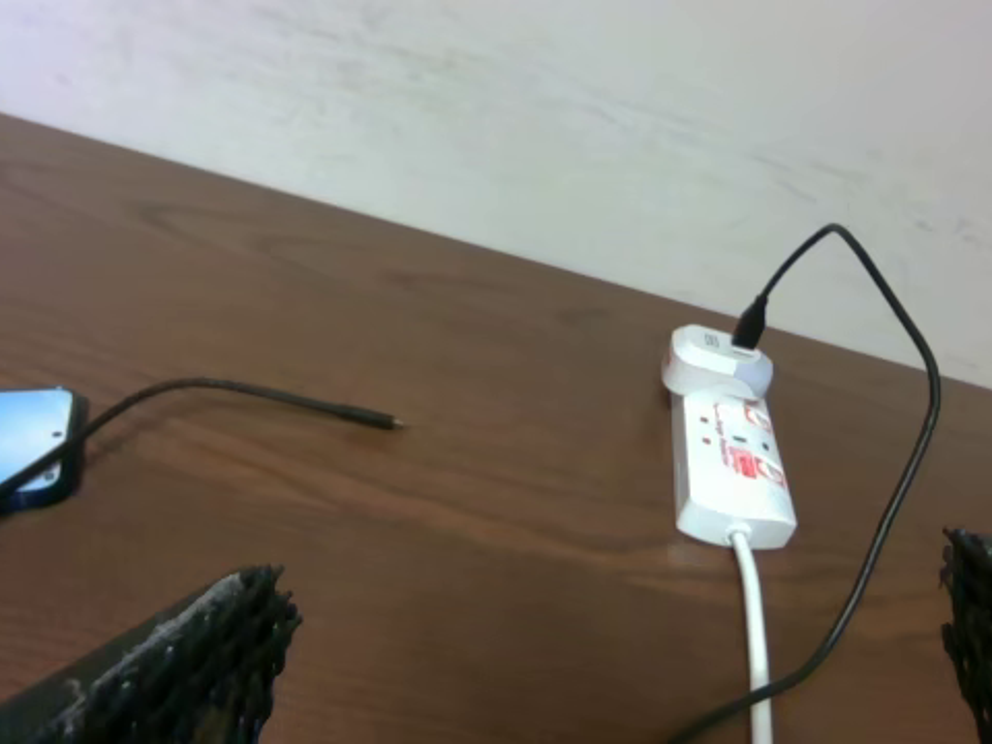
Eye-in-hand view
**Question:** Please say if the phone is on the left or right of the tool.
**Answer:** Left.

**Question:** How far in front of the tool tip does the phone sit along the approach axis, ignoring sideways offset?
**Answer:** 7 inches.

